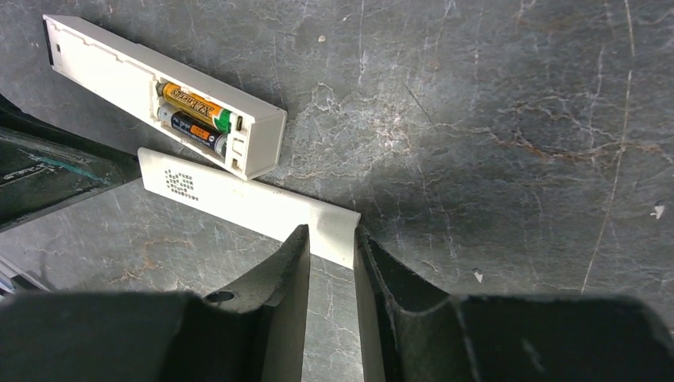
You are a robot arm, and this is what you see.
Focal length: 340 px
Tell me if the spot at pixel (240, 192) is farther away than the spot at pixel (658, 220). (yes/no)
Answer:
yes
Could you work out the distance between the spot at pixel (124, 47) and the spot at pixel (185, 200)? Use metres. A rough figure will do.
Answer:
~0.09 meters
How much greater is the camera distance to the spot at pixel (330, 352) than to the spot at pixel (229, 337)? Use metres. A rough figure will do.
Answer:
Just about 0.15 meters.
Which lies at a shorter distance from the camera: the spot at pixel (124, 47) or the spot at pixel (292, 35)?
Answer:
Pretty sure it's the spot at pixel (292, 35).
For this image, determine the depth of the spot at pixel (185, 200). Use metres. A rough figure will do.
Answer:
0.20 meters or so.
